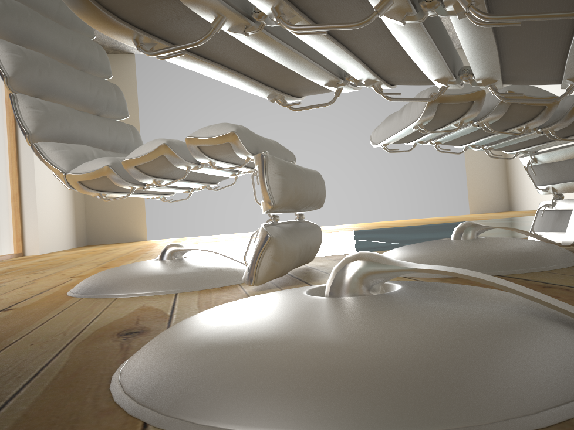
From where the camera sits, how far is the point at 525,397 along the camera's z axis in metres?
0.38

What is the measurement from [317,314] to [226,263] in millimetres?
918

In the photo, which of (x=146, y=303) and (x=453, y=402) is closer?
(x=453, y=402)

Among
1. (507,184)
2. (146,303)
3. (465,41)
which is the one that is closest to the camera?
(465,41)

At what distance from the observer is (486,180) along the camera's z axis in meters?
7.63

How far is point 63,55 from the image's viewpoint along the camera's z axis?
5.21 ft

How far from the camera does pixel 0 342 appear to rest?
80 cm

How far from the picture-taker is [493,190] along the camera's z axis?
7644 mm

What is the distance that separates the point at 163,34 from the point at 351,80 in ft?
1.01

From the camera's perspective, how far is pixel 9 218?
4280 mm

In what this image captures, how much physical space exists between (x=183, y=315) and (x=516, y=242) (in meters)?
0.82

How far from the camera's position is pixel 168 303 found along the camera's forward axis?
1.07 meters

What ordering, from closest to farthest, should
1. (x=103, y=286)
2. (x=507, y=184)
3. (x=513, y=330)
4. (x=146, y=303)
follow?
(x=513, y=330) < (x=146, y=303) < (x=103, y=286) < (x=507, y=184)

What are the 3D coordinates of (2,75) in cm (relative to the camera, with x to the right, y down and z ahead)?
(-71, -35, 129)

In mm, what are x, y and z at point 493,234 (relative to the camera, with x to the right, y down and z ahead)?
(989, 94, 2494)

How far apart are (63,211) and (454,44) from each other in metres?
5.64

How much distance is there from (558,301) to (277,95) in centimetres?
48

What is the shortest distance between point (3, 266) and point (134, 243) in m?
2.91

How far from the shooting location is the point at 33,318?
1.01 metres

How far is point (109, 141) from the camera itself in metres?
1.58

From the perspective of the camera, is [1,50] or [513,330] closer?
[513,330]

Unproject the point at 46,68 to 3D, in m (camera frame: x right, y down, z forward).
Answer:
(-0.65, -0.40, 1.40)

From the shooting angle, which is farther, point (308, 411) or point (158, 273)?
point (158, 273)
